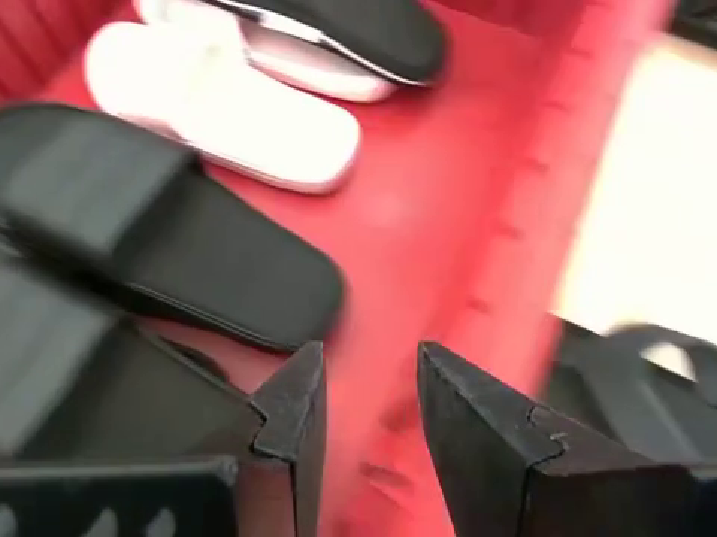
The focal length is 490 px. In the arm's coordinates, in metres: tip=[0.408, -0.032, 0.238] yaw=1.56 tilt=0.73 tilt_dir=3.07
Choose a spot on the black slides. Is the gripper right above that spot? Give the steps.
Black slides: at (130, 224)
Where the gripper would land: (324, 431)
Offset right in the image: about -0.111 m
Offset up in the image: about 0.100 m
Image right, in the arm's axes = (cos(yaw), sin(yaw)) = (cos(1.56), sin(1.56)) = (0.011, 1.000)
Image up, in the arm's axes = (-sin(yaw), cos(yaw)) = (-1.000, 0.011)
Move = offset right * image right + offset up * image up = -0.111 * (0.011, 1.000) + 0.100 * (-1.000, 0.011) = (-0.101, -0.110) m
Goal = tip + move = (0.408, -0.032) + (-0.101, -0.110) = (0.307, -0.142) m
Distance to move = sqrt((-0.101)^2 + (-0.110)^2) = 0.149 m
Lined up (within 0.02 m)? 0.149 >= 0.02, so no
